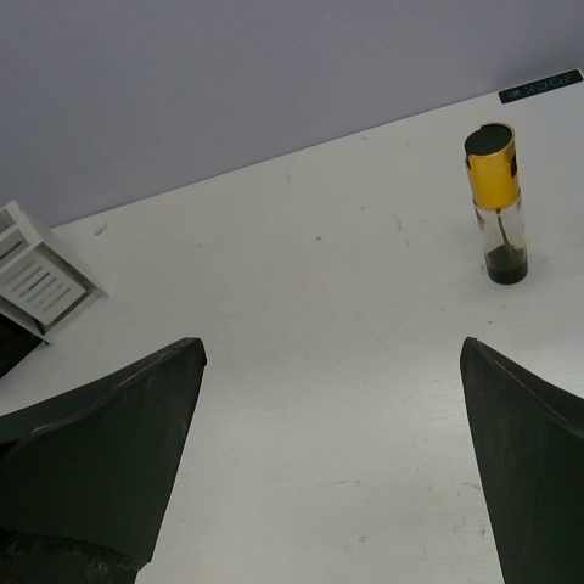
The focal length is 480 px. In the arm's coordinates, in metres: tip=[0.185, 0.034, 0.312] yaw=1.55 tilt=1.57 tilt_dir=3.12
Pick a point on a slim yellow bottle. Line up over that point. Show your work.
Slim yellow bottle: at (497, 201)
Going straight down, the gripper lands at: (478, 549)
Gap right in the image ~ 0.074 m
Gap up in the image ~ 0.245 m
Image right, in the arm's axes = (cos(yaw), sin(yaw)) = (cos(1.55), sin(1.55)) = (0.021, 1.000)
Image up, in the arm's axes = (-sin(yaw), cos(yaw)) = (-1.000, 0.021)
Move = gap right * image right + gap up * image up = 0.074 * (0.021, 1.000) + 0.245 * (-1.000, 0.021) = (-0.243, 0.079) m
Target = tip + move = (0.185, 0.034) + (-0.243, 0.079) = (-0.058, 0.113) m
Distance to move = sqrt((-0.243)**2 + 0.079**2) = 0.256 m
Lined up before the move (within 0.02 m)? 0.256 >= 0.02, so no
